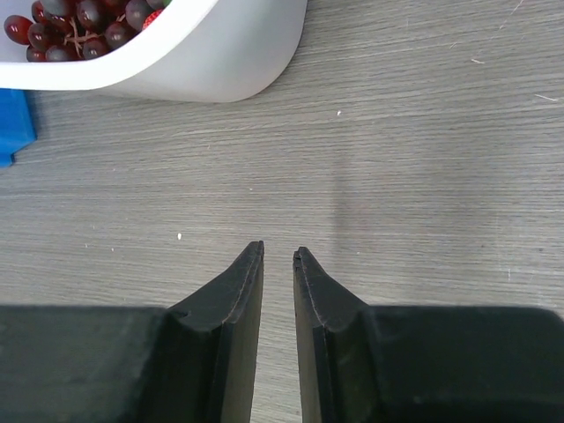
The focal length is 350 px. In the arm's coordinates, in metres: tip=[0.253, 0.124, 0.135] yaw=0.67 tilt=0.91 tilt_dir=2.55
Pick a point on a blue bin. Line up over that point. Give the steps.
Blue bin: at (16, 127)
Going straight down, the gripper lands at: (336, 232)
Offset right in the picture ≈ -0.303 m
Offset up in the picture ≈ 0.093 m
Picture right, in the arm's axes = (cos(yaw), sin(yaw)) = (cos(0.67), sin(0.67)) = (0.784, 0.621)
Picture up, in the arm's axes = (-sin(yaw), cos(yaw)) = (-0.621, 0.784)
Move = offset right × picture right + offset up × picture up = -0.303 × (0.784, 0.621) + 0.093 × (-0.621, 0.784) = (-0.295, -0.115) m
Goal = tip + move = (0.253, 0.124) + (-0.295, -0.115) = (-0.042, 0.009) m
Distance to move = √((-0.295)² + (-0.115)²) = 0.317 m
Lined up already (within 0.02 m)? 0.317 ≥ 0.02, so no
